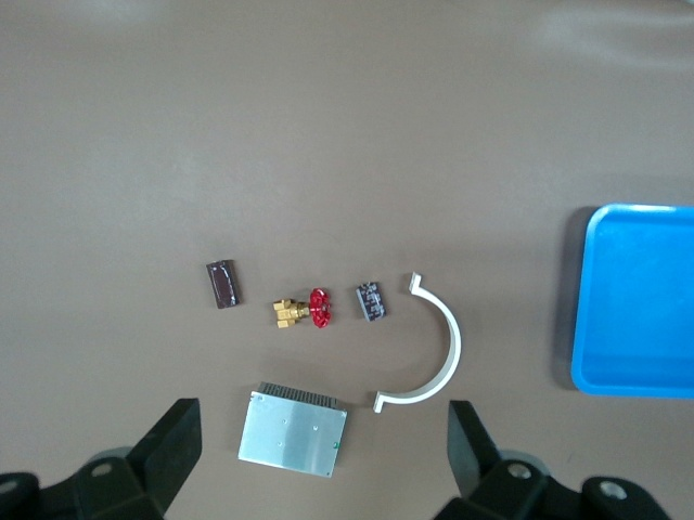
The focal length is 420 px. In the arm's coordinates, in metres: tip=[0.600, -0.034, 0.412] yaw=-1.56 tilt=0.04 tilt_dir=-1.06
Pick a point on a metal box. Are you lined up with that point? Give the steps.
Metal box: pixel (293, 428)
Spot straight below the gripper: (333, 288)
Offset right in the picture ≈ -0.058 m
Offset up in the picture ≈ -0.182 m
Picture right, in the arm's axes = (cos(yaw), sin(yaw)) = (cos(-1.56), sin(-1.56)) = (0.011, -1.000)
Picture up, in the arm's axes = (-sin(yaw), cos(yaw)) = (1.000, 0.011)
Move = offset right × picture right + offset up × picture up = -0.058 × (0.011, -1.000) + (-0.182) × (1.000, 0.011) = (-0.183, 0.056) m
Target = tip + move = (0.600, -0.034) + (-0.183, 0.056) = (0.417, 0.022) m
Length of the move = √((-0.183)² + 0.056²) = 0.191 m
Lined up (within 0.02 m)? 0.191 ≥ 0.02, so no
